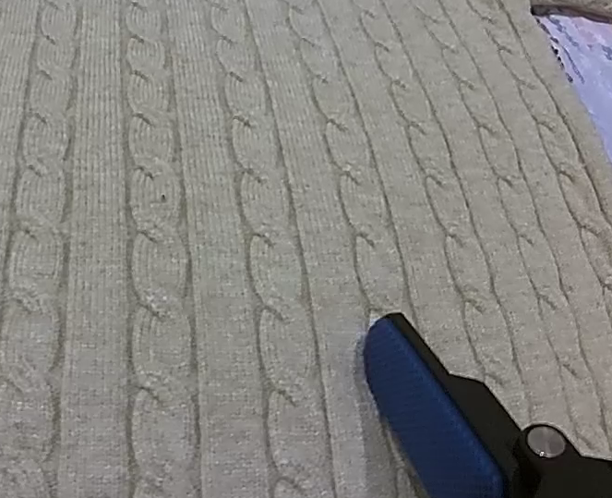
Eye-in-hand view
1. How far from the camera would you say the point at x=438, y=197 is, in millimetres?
164 millimetres.
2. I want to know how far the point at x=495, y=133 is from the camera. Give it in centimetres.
18.5 centimetres.
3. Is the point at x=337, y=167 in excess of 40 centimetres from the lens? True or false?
False.
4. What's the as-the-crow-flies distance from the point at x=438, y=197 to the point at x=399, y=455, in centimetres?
7.5 centimetres.
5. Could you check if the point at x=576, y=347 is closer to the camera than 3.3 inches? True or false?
False.
